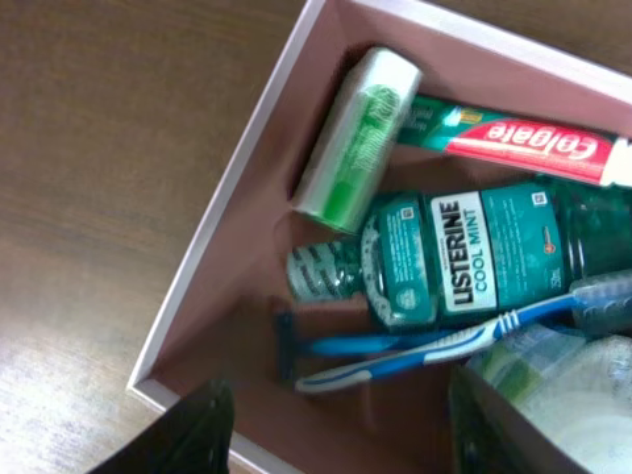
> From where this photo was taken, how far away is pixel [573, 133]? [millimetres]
About 192 millimetres from the camera.
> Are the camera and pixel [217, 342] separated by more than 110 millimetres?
yep
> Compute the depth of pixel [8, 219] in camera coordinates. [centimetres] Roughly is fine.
Looks like 31 centimetres.
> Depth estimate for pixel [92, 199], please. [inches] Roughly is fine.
12 inches or so.
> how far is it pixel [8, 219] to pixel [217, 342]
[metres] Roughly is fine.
0.19 metres
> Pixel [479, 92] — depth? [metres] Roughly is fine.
0.20 metres from the camera.
